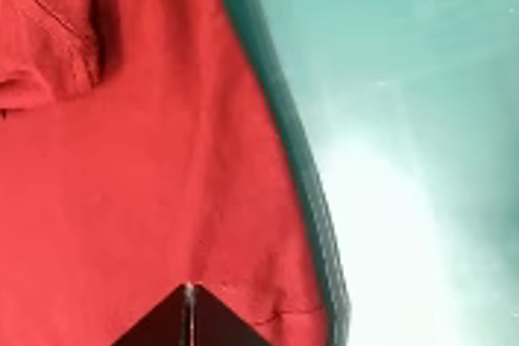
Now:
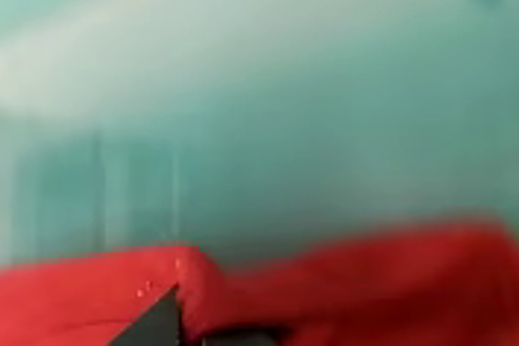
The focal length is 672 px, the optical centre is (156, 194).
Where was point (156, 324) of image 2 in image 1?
on the gripper
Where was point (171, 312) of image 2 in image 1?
on the gripper
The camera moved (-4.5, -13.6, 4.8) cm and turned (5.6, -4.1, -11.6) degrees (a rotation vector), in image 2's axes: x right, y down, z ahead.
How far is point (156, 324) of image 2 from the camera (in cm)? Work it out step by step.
In image 1: it moves with the camera, so can't triangulate
Estimated depth ≈ 13.8 cm
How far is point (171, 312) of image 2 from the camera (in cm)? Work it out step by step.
In image 1: it moves with the camera, so can't triangulate
Estimated depth ≈ 14.6 cm
